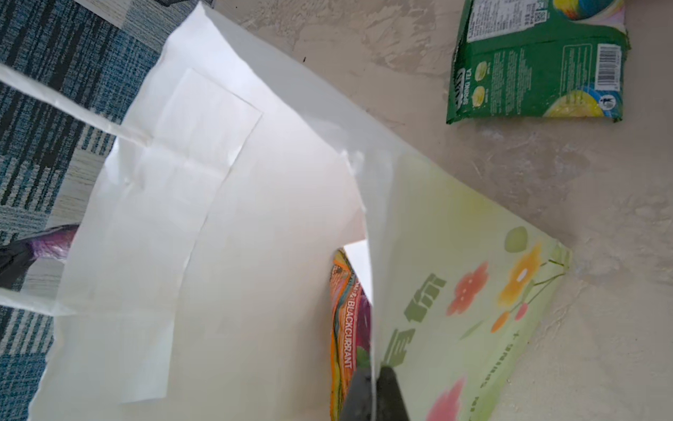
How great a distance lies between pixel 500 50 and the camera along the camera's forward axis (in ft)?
1.03

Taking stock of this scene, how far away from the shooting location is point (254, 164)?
0.19 m

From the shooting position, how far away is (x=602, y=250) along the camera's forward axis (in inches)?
10.42

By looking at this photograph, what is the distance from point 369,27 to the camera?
455 millimetres

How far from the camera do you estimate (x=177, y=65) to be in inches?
6.02

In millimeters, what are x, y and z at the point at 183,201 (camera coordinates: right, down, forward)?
(-73, -5, 185)

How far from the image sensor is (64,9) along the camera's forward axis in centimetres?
60.6

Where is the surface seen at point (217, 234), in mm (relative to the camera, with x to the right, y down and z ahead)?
(-62, 11, 199)

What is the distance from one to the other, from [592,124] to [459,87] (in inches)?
4.75

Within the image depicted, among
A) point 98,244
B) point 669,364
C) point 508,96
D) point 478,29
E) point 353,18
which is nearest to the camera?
point 98,244

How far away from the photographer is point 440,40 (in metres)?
0.39

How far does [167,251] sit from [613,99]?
1.076ft

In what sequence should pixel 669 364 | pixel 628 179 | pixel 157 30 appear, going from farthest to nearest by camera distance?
pixel 157 30 > pixel 628 179 > pixel 669 364

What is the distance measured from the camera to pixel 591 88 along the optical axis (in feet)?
0.88

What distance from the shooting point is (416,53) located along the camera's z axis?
15.89 inches

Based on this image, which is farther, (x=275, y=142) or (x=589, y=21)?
(x=589, y=21)

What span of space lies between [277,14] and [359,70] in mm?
220

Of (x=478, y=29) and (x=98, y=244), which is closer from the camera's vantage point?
(x=98, y=244)

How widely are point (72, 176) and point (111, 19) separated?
0.26 metres

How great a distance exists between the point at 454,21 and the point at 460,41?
0.190 ft

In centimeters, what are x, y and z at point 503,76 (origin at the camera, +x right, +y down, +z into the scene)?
(15.3, -11.4, 30.7)

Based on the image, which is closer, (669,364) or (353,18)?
(669,364)

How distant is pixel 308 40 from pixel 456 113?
284 millimetres
